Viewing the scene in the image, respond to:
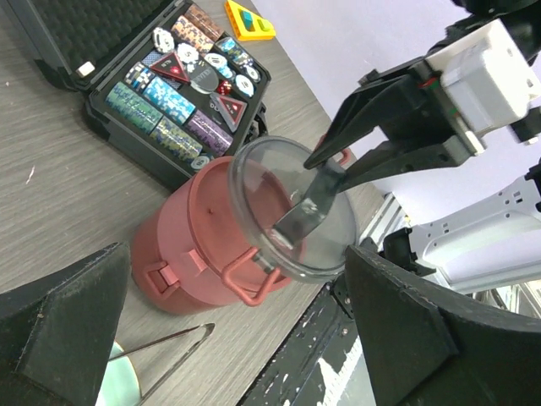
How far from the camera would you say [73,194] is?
424 millimetres

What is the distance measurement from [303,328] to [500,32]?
0.483 metres

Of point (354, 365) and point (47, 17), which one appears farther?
point (354, 365)

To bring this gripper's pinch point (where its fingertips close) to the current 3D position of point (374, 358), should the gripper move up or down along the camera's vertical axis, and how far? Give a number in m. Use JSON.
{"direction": "down", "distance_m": 0.031}

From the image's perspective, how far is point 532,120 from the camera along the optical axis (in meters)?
0.212

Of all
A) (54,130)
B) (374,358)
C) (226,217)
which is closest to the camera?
(374,358)

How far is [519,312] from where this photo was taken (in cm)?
115.9

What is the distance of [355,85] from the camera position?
0.877 metres

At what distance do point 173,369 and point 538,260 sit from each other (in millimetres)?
822

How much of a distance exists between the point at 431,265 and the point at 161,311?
0.426 metres

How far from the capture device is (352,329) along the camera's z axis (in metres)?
0.657

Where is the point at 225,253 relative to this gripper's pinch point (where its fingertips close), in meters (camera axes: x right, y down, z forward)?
(-0.029, 0.028, 0.190)

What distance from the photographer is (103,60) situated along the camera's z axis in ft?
1.531

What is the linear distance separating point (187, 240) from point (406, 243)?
43.4 cm

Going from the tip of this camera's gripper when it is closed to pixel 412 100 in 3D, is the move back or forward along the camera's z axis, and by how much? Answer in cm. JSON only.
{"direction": "forward", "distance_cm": 10.8}

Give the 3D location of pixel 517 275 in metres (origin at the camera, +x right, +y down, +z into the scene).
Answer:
(0.561, 0.165, 0.869)

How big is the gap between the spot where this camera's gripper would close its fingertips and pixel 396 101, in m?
0.177

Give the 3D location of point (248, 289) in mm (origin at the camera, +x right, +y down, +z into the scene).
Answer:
(-21, 78, 328)

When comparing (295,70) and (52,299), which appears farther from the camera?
(295,70)

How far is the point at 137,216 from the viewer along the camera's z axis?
46.8 cm

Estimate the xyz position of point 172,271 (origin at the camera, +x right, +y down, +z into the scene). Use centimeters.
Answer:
(-9.7, 6.7, 35.3)

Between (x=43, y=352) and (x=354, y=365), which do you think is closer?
(x=43, y=352)

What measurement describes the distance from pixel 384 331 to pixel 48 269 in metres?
0.382

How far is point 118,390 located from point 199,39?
526 millimetres

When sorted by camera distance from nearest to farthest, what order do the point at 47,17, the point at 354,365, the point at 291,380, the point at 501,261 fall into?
the point at 47,17, the point at 291,380, the point at 354,365, the point at 501,261

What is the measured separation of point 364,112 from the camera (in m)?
0.285

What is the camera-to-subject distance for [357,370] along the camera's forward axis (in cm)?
62.6
